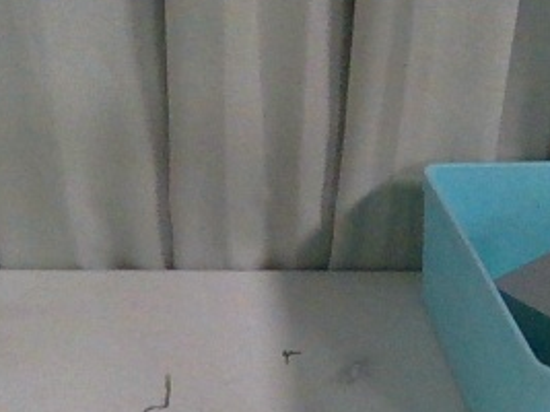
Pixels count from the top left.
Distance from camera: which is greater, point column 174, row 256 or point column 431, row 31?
point column 174, row 256
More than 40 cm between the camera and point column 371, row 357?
Yes
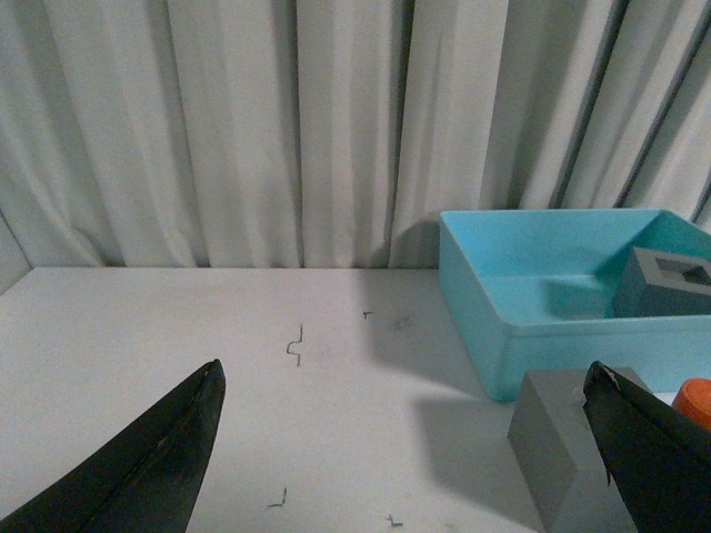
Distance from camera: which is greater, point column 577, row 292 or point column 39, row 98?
point column 577, row 292
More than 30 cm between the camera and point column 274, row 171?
Yes
